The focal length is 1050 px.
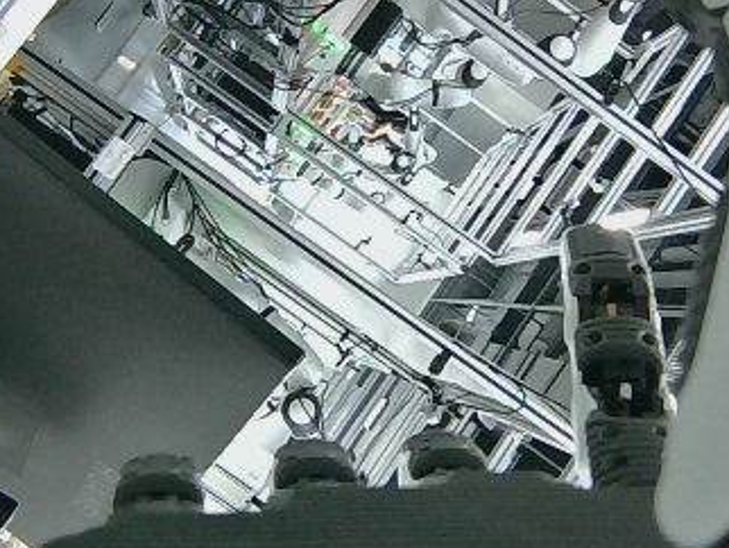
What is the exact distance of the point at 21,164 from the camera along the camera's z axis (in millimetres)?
485

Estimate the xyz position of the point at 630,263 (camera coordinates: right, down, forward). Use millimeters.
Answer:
(53, -2, 209)

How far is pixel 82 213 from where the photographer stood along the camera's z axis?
1.592ft

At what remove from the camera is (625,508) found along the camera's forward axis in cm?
9.2

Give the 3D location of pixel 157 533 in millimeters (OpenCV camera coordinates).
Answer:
(-17, 21, 88)

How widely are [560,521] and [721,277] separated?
0.083ft

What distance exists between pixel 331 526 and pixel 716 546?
31 millimetres

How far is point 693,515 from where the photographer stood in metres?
0.074

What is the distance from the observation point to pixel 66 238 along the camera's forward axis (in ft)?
1.654

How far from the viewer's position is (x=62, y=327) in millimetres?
558

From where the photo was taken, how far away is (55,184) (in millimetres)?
482

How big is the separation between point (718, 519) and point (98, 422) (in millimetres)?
568

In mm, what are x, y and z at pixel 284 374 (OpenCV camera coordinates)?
(-37, 47, 492)

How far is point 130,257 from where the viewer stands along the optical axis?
0.490 m

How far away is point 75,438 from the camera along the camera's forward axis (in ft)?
2.086
